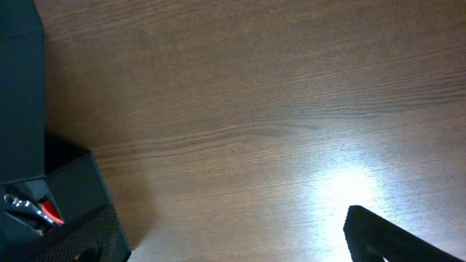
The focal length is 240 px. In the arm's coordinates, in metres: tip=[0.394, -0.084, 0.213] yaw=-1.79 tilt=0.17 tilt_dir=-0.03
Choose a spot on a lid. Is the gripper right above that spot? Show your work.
Lid: pixel (22, 36)
Going straight down, the gripper lands at: (237, 112)
Offset right in the picture ≈ -0.266 m
Offset up in the picture ≈ 0.096 m
Picture right, in the arm's axes = (cos(yaw), sin(yaw)) = (cos(-1.79), sin(-1.79)) = (-0.217, -0.976)
Picture up, in the arm's axes = (-sin(yaw), cos(yaw)) = (0.976, -0.217)
Move = offset right × picture right + offset up × picture up = -0.266 × (-0.217, -0.976) + 0.096 × (0.976, -0.217) = (0.151, 0.239) m
Goal = tip + move = (0.394, -0.084) + (0.151, 0.239) = (0.545, 0.155) m
Length of the move = √(0.151² + 0.239²) = 0.283 m
Lined up (within 0.02 m)? 0.283 ≥ 0.02, so no
